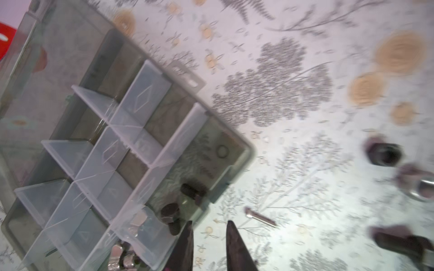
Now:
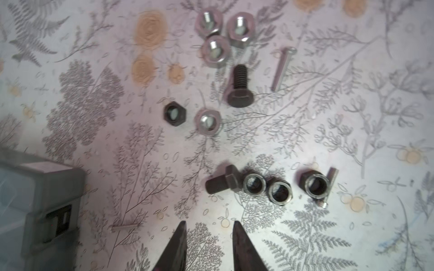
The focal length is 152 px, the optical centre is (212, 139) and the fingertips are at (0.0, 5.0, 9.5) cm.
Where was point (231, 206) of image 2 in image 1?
[385, 266]
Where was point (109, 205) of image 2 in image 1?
[252, 192]
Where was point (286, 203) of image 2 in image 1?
out of view
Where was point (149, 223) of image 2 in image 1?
[287, 229]
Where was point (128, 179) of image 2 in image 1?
[286, 181]
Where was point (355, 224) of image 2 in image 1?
out of view
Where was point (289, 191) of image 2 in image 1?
out of view
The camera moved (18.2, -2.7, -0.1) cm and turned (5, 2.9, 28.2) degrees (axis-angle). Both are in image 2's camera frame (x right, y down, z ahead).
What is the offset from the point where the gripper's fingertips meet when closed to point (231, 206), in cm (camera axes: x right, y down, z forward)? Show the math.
Match in image 1: (385, 266)
Lens distortion: small
Corrected for the turn = (385, 266) rotated by (-5, -2.9, -28.2) degrees = (417, 183)
Disparity in x = 417 - 231 = 186 px
Pixels from centre = 417 - 212 = 205 px
Depth = (focal length * move right - pixels from centre * move ahead) / disparity = (152 * 18.2 - 205 * (-0.1)) / 186 = (2766.4 - (-20.5)) / 186 = 2786.9 / 186 = 15.0 cm
Right of the camera: about 1.9 cm
Down from the camera: about 6.2 cm
From the fingertips = (right, down, depth) - fingertips = (1.9, 6.2, 15.0) - (0.0, 5.0, 9.5) = (1.9, 1.2, 5.5) cm
If I closed now, would that point be between the fingertips? no
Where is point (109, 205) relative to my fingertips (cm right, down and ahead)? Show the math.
Match in image 1: (252, 192)
Lens distortion: small
Corrected for the turn = (252, 192) rotated by (-5, -2.9, -28.2) degrees = (269, 182)
Disparity in x = 269 - 109 = 160 px
Pixels from centre = 269 - 212 = 57 px
Depth = (focal length * move right - pixels from centre * move ahead) / disparity = (152 * 18.2 - 57 * (-0.1)) / 160 = (2766.4 - (-5.7)) / 160 = 2772.1 / 160 = 17.3 cm
Right of the camera: about -11.7 cm
Down from the camera: about 7.1 cm
From the fingertips = (right, down, depth) - fingertips = (-11.7, 7.1, 17.3) - (0.0, 5.0, 9.5) = (-11.7, 2.1, 7.8) cm
If I closed now, would that point be between the fingertips? no
